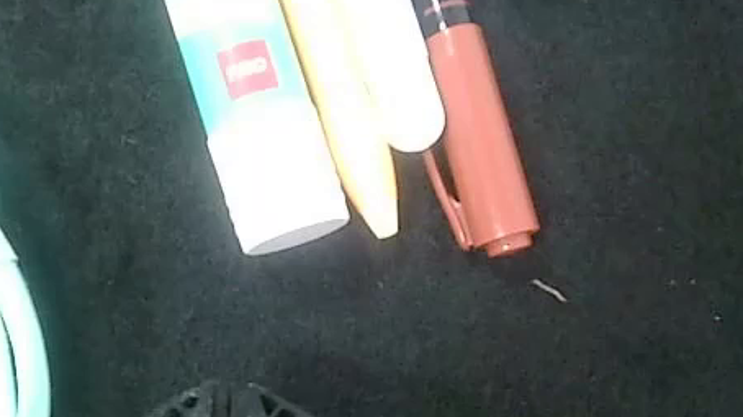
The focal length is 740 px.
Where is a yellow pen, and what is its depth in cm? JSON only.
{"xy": [333, 107], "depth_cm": 13.7}
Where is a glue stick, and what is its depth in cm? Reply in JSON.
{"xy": [244, 89], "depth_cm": 13.0}
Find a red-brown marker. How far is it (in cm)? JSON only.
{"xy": [472, 121], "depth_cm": 13.5}
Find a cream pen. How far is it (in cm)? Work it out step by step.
Location: (382, 40)
Endpoints: (354, 43), (418, 23)
Size in pixels = sqrt((418 - 354)^2 + (43 - 23)^2) = 67 px
Physical size: about 1.2 cm
Distance = focal length * physical size / size in pixels = 740 * 1.2 / 67 = 13.3 cm
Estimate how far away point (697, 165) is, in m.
0.145
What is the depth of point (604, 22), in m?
0.147
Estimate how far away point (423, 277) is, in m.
0.144
